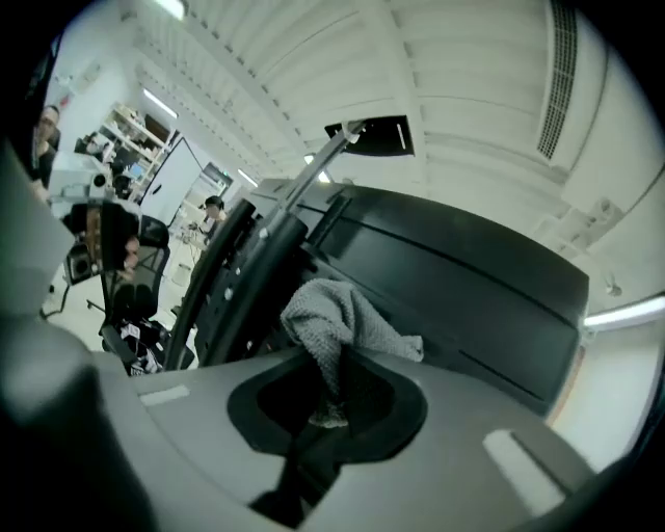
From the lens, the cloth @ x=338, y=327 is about 3.7 inches away.
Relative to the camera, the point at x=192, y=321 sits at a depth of 12.1 inches.
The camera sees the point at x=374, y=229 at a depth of 11.3 inches.
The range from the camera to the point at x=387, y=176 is 70.1 inches.
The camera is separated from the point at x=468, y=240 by 8.2 inches.
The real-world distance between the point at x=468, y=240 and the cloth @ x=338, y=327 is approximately 10.1 inches.
